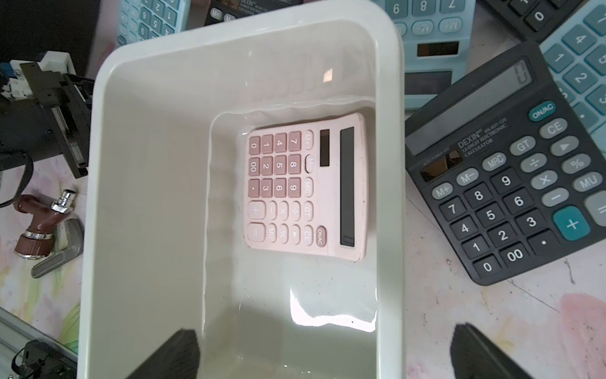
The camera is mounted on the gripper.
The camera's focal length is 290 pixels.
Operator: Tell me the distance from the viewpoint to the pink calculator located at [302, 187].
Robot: 28.0 cm
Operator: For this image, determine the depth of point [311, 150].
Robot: 27.7 cm
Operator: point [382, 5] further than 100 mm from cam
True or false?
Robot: True
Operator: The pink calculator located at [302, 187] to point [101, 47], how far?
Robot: 39.0 cm
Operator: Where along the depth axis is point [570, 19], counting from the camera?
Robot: 20.4 cm
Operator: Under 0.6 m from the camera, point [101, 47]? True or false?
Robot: True
